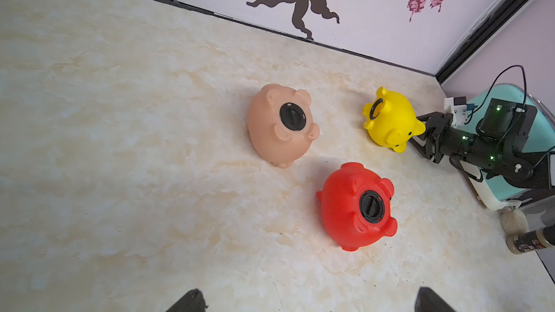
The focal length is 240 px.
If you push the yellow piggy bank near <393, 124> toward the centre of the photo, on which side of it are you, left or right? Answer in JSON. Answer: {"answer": "right"}
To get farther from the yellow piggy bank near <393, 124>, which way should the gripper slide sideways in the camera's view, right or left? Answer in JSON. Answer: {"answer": "left"}
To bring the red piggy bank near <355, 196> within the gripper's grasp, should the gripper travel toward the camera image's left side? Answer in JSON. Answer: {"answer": "no"}
